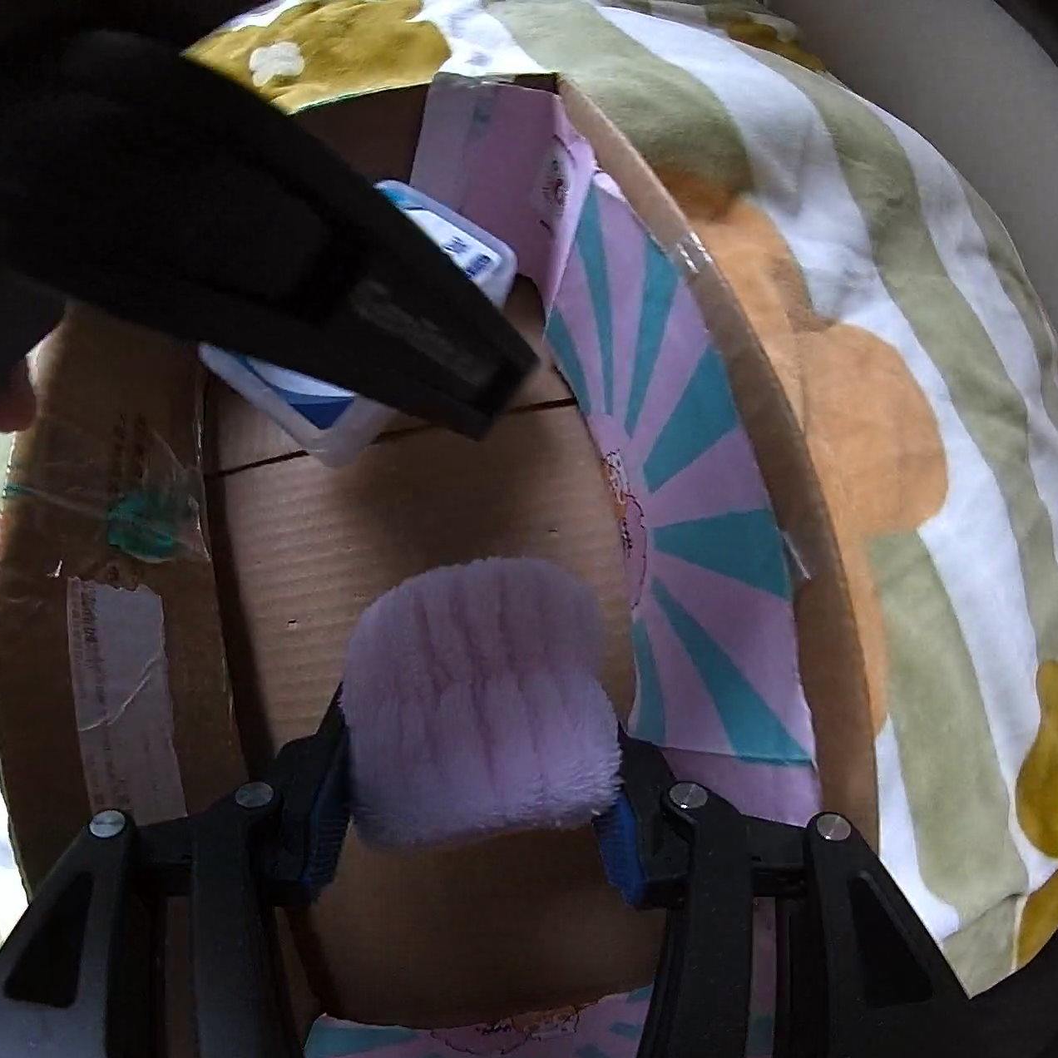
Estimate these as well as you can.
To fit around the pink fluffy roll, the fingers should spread 5 centimeters.
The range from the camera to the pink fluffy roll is 9 centimeters.
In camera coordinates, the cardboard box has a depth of 15 centimeters.
